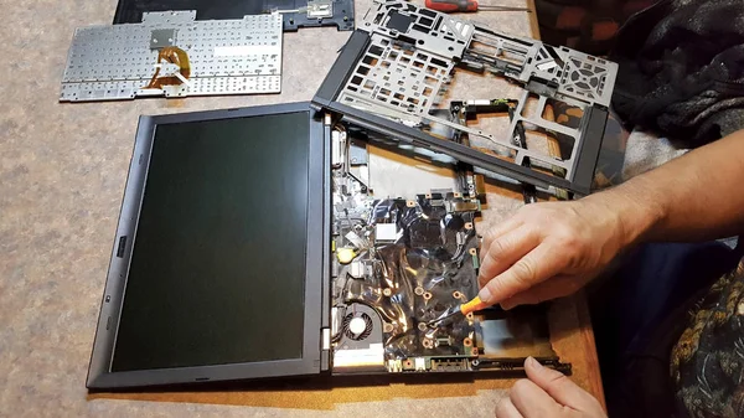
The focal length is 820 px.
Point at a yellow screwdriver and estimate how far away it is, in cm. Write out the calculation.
Position in the image: (458, 313)
Edges: (428, 325), (482, 302)
Size in pixels = √((482 - 428)² + (325 - 302)²) = 59 px
Real size ≈ 6.3 cm
Depth = focal length · real size / size in pixels = 820 · 6.3 / 59 = 87.6 cm
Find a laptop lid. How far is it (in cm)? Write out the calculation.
Position in the image: (216, 252)
Edges: (169, 383), (270, 106)
Size in pixels = √((270 - 169)² + (383 - 106)²) = 295 px
Real size ≈ 33.1 cm
Depth = focal length · real size / size in pixels = 820 · 33.1 / 295 = 92.0 cm
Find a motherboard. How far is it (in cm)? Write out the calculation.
Position in the image: (398, 272)
Edges: (341, 130), (418, 369)
Size in pixels = √((418 - 341)² + (369 - 130)²) = 251 px
Real size ≈ 27.5 cm
Depth = focal length · real size / size in pixels = 820 · 27.5 / 251 = 89.8 cm
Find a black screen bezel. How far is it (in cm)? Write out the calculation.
Position in the image: (127, 248)
Edges: (144, 385), (305, 102)
Size in pixels = √((305 - 144)² + (385 - 102)²) = 326 px
Real size ≈ 35.6 cm
Depth = focal length · real size / size in pixels = 820 · 35.6 / 326 = 89.5 cm
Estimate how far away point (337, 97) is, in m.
0.988
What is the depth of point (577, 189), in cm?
92.2
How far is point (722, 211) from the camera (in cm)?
87.4
